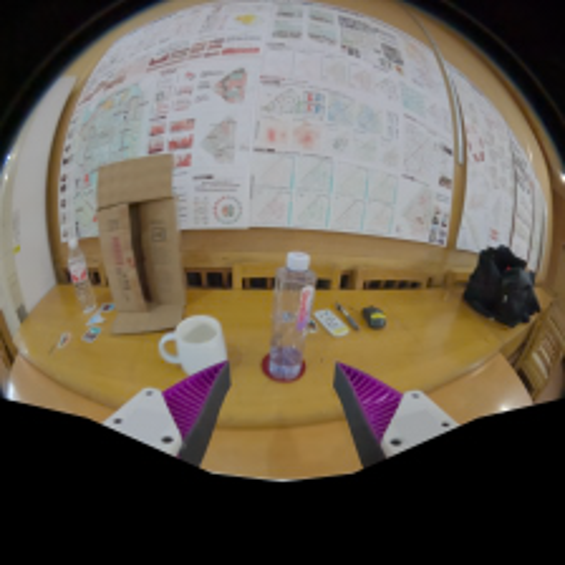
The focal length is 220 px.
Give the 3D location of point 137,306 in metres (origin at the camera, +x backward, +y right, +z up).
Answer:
(-0.499, -0.393, -0.067)

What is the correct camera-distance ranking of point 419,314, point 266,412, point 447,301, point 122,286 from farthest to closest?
1. point 447,301
2. point 419,314
3. point 122,286
4. point 266,412

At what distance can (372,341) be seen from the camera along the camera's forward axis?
50.3 cm

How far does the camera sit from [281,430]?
328 millimetres

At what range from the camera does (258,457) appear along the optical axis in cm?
27.4

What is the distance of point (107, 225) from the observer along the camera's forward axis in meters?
0.391

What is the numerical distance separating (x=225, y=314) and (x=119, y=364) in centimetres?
31.2

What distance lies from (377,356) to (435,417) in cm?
42.9

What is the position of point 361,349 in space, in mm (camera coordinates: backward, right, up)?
(-479, 186, -159)

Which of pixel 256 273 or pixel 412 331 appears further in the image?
pixel 256 273

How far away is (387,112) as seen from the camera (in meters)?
0.514

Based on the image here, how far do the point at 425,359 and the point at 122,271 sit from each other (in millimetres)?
790

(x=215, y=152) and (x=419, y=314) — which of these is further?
(x=419, y=314)

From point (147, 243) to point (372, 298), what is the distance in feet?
2.307

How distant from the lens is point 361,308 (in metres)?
0.615

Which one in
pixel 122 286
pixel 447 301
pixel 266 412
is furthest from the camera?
pixel 447 301

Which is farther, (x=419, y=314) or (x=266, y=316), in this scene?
(x=419, y=314)

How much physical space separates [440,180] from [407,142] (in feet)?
0.715

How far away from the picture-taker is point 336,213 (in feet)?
2.198

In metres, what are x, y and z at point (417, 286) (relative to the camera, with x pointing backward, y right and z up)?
(-0.842, 0.592, -0.020)

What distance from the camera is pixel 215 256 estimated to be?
69.7 centimetres

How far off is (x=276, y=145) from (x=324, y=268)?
42.8cm

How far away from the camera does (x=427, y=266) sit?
2.669 ft
